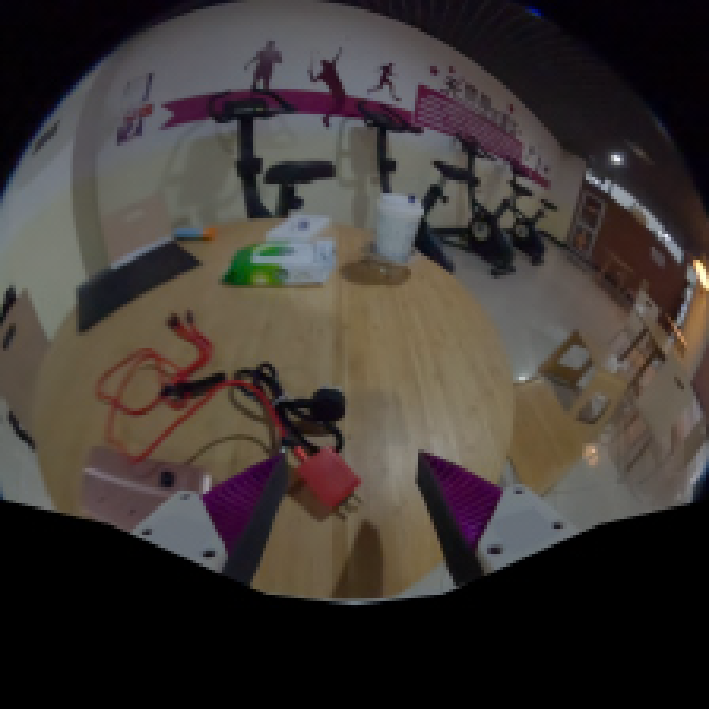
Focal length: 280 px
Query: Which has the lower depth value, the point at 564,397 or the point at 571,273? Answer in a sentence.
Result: Of the point at 564,397 and the point at 571,273, the shallower in depth is the point at 564,397.
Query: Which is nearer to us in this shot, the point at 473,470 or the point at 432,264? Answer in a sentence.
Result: Comparing the point at 473,470 and the point at 432,264, the smaller distance from the camera belongs to the point at 473,470.
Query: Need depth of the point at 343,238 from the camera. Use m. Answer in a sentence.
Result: The camera sees the point at 343,238 at a depth of 0.66 m.
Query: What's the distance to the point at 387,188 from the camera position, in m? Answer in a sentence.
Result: The point at 387,188 has a depth from the camera of 1.86 m.
